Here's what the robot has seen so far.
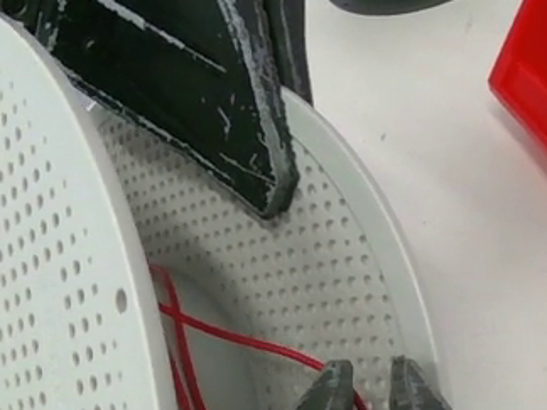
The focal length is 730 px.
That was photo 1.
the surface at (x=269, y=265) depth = 18.2cm.
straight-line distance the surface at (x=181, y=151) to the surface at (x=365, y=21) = 44.7cm.
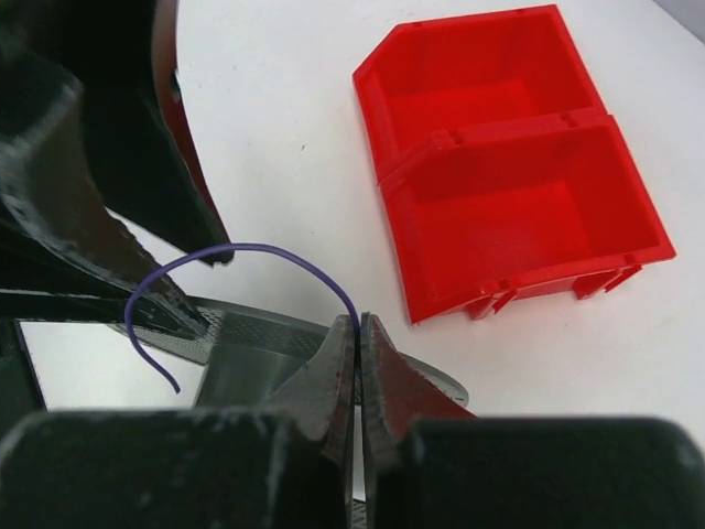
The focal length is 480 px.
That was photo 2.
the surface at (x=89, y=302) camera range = 15.6cm.
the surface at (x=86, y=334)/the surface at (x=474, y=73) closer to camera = The surface at (x=86, y=334).
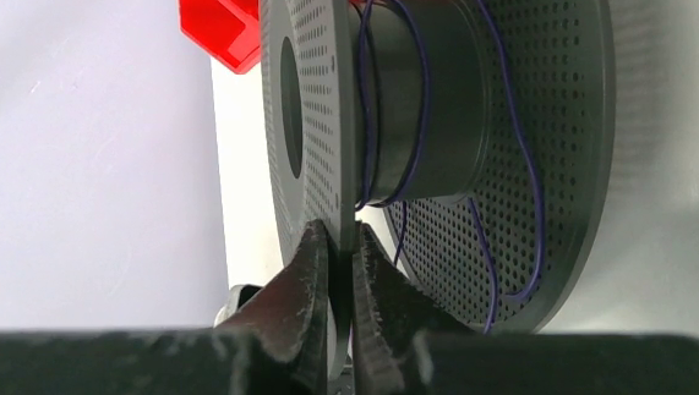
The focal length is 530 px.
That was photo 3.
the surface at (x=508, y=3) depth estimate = 18.4cm.
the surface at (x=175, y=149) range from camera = 78.4cm.
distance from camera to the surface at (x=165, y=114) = 78.0cm.
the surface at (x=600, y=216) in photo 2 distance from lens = 37.4cm.
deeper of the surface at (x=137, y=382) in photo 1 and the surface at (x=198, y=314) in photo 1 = The surface at (x=198, y=314) in photo 1.
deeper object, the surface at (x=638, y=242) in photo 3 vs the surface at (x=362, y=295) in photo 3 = The surface at (x=638, y=242) in photo 3.
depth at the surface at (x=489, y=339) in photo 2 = 36.7cm.
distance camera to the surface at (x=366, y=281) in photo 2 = 38.7cm.
